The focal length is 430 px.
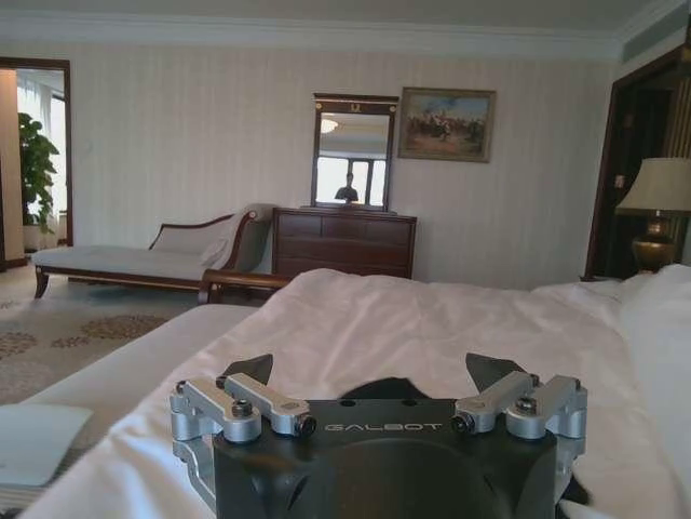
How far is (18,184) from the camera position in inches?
180.06

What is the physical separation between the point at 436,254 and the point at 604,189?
1.46m

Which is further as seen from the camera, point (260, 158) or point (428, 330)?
point (260, 158)

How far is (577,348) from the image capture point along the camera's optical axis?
105.4 centimetres

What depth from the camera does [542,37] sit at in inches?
138.79

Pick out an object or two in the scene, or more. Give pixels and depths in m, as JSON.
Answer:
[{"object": "black shirt", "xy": [380, 387], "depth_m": 0.629}]

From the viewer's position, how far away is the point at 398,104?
3695 mm

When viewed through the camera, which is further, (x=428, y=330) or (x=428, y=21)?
(x=428, y=21)

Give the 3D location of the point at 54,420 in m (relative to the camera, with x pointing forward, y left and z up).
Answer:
(0.786, 0.543, -0.288)

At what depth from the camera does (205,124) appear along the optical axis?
3884 millimetres

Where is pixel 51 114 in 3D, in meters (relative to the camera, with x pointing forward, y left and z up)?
(4.230, 2.954, 1.506)

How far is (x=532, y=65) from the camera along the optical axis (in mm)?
3566

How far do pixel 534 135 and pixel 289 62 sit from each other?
222.2cm

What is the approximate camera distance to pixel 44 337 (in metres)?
2.60

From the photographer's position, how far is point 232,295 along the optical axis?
3837 millimetres

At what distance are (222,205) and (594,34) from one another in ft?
11.46

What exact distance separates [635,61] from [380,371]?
3.62 m

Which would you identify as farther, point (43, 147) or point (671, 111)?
point (43, 147)
